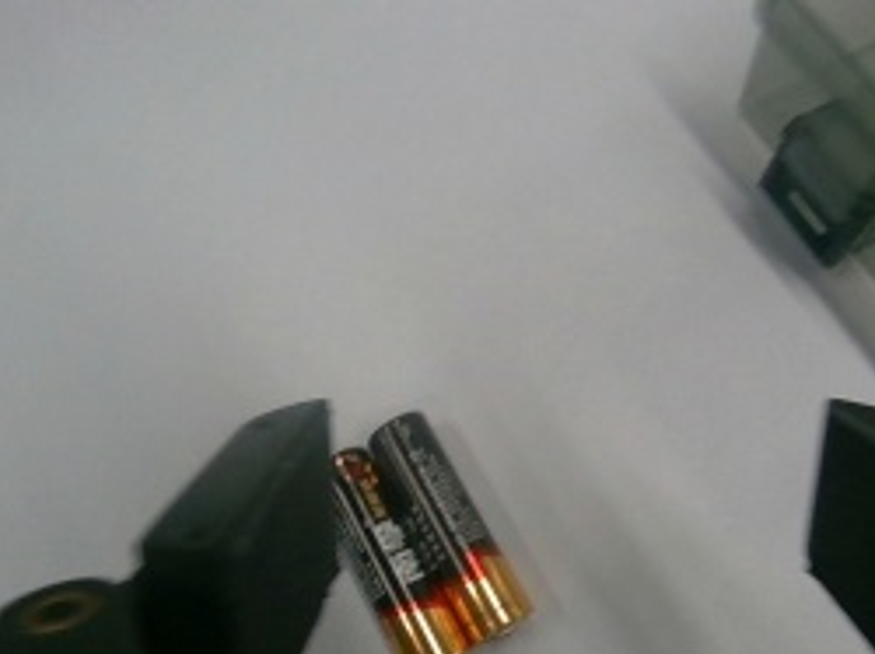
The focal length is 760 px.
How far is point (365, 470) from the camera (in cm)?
15.8
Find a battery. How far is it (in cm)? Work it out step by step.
Location: (491, 606)
Edge pixels: (389, 421), (506, 632)
Size in pixels = √((506 - 389)² + (632 - 421)²) = 241 px
Actual size ≈ 4.9 cm
Distance from the camera = focal length × actual size / size in pixels = 760 × 4.9 / 241 = 15.5 cm
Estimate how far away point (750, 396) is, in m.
0.172
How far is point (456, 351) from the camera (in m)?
0.180
